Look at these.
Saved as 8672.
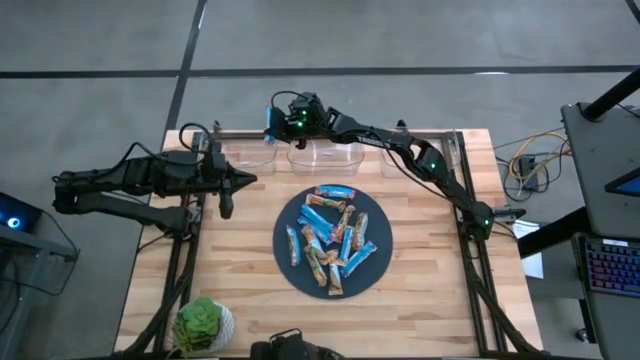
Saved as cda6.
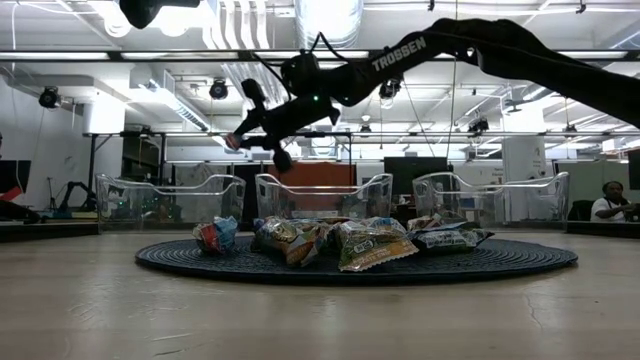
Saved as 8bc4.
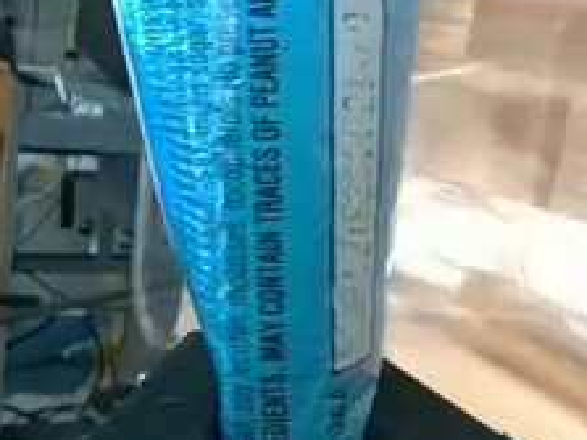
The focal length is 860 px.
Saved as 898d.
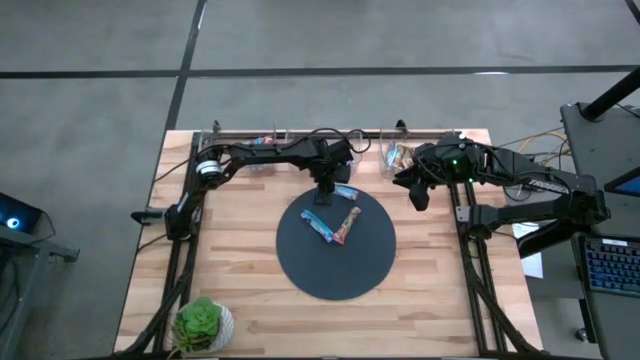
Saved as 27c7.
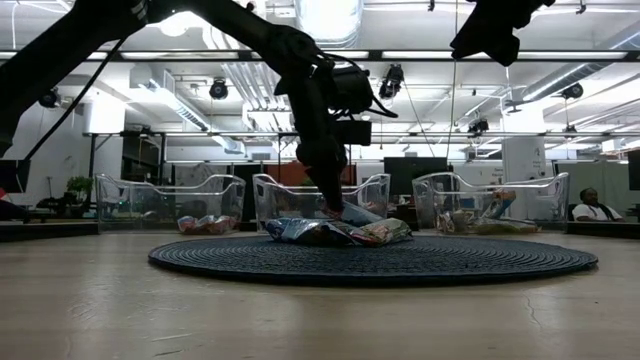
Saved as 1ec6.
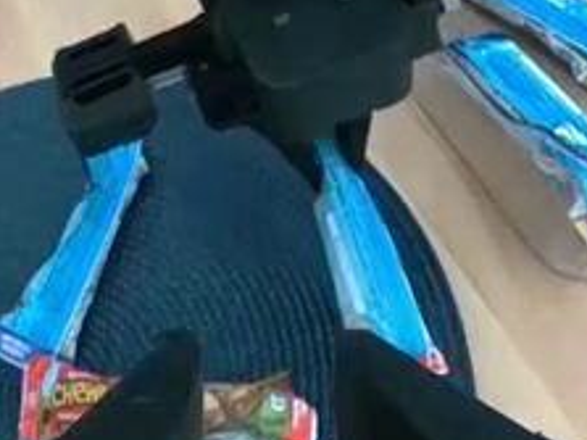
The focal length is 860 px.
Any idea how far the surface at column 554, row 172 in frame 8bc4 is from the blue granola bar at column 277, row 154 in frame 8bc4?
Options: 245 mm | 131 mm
245 mm
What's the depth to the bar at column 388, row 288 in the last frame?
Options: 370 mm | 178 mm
370 mm
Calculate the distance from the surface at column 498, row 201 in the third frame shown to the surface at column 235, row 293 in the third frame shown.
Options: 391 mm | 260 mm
260 mm
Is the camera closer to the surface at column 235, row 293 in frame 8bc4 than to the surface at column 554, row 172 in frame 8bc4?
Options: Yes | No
Yes
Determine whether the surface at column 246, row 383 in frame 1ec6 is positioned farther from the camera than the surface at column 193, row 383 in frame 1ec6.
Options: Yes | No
Yes
